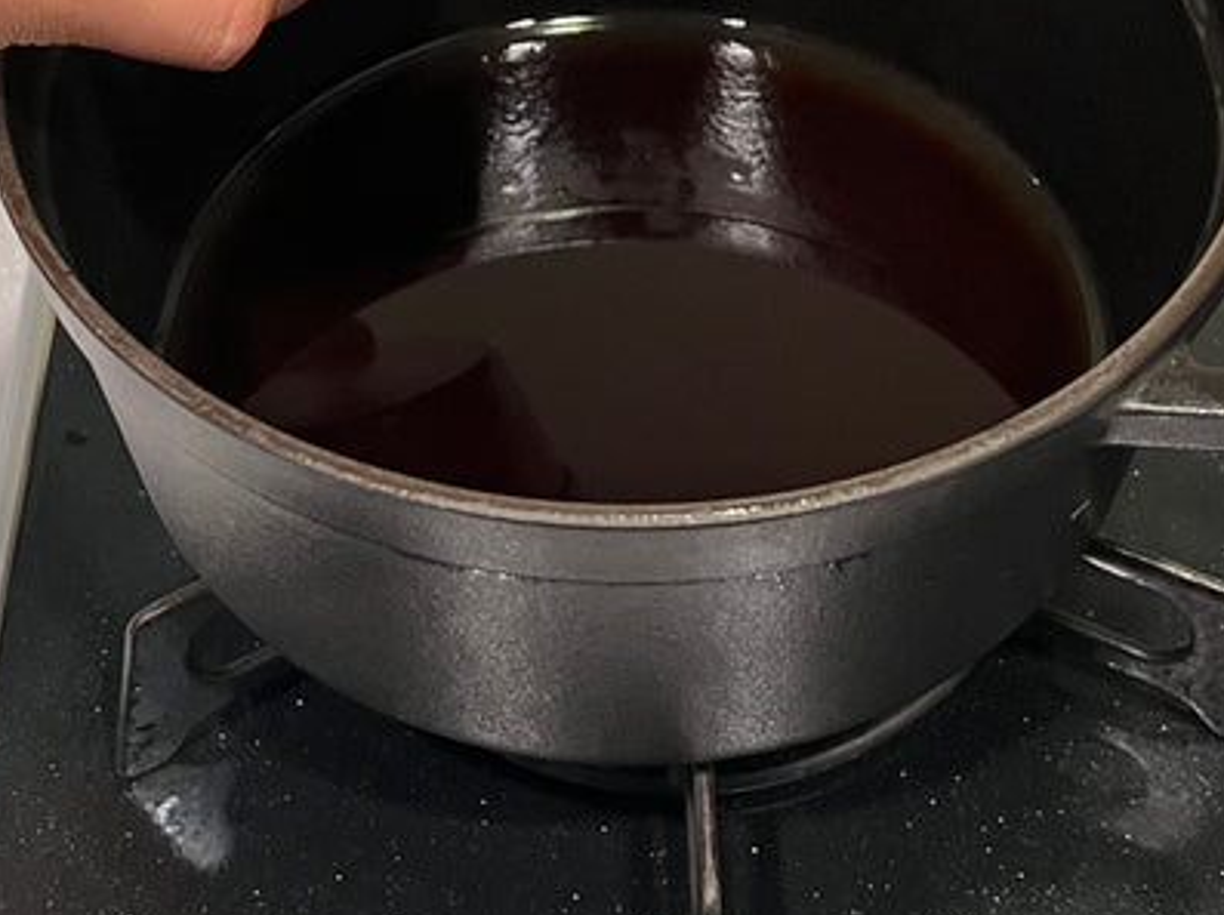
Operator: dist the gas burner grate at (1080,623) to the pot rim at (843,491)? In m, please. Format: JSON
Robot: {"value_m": 0.127}
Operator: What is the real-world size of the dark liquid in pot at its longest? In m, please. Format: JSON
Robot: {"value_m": 0.168}
